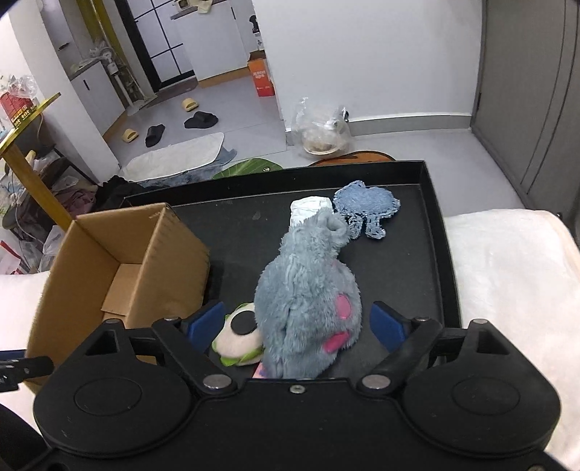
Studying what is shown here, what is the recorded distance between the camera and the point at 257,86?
5.000 feet

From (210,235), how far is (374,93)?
1006 millimetres

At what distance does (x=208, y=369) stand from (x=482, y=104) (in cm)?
137.9

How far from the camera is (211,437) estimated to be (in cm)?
3.8

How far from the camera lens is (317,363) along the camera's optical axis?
17.0 cm

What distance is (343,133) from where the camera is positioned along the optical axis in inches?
39.99

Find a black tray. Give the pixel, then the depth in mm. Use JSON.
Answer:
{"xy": [438, 232], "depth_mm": 225}

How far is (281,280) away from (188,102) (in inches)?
80.49

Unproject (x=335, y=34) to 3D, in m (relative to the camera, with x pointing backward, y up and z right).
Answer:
(-0.782, 0.760, 0.139)

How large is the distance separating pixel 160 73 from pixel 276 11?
2301mm

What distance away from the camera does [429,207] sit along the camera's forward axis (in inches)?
9.98

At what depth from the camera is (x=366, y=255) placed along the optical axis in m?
0.250

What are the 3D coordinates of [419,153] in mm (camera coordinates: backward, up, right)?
(-1024, 365, 515)

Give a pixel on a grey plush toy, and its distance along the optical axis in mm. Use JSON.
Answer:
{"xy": [307, 301], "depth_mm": 160}

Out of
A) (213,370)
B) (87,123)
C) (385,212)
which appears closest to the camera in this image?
(213,370)

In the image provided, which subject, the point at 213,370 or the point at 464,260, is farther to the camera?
the point at 464,260

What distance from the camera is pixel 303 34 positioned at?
0.784 metres

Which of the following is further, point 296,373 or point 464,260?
point 464,260

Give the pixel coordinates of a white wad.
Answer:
(307, 208)

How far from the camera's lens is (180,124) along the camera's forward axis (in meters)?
1.612
